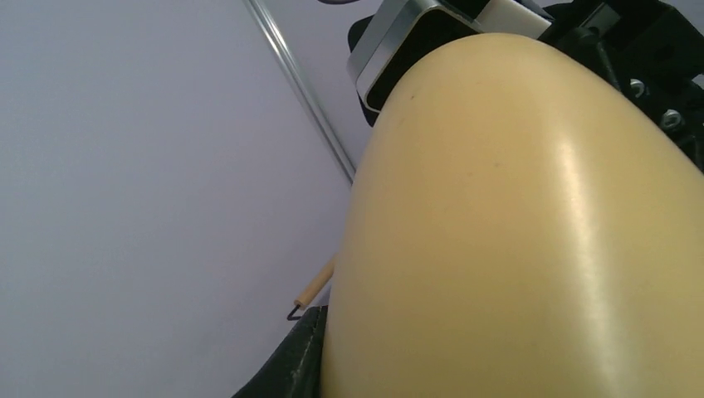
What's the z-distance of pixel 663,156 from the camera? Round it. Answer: roughly 3 in
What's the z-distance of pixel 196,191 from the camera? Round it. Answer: roughly 21 in
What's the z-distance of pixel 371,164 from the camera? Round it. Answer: roughly 4 in
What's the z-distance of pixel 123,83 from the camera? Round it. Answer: roughly 19 in
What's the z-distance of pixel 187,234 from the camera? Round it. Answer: roughly 20 in
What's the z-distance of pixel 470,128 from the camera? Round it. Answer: roughly 3 in
